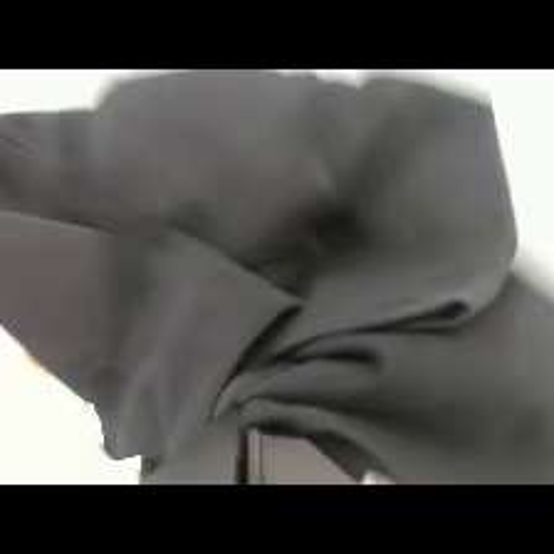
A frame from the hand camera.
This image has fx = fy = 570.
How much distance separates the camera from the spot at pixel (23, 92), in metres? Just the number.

0.409

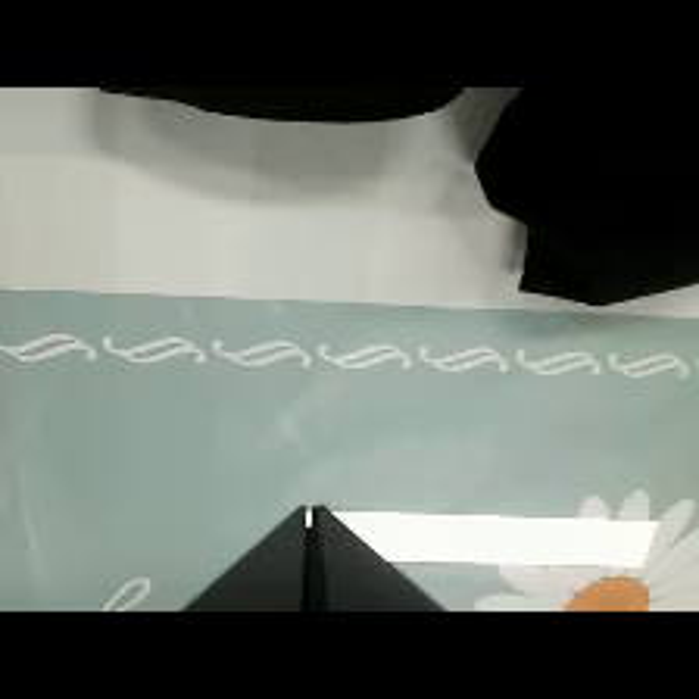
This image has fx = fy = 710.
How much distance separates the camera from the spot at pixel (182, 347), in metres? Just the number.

0.256

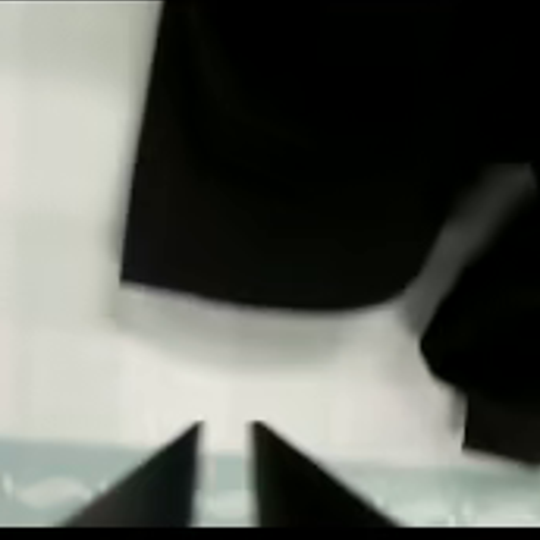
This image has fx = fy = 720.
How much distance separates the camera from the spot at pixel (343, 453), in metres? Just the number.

0.289

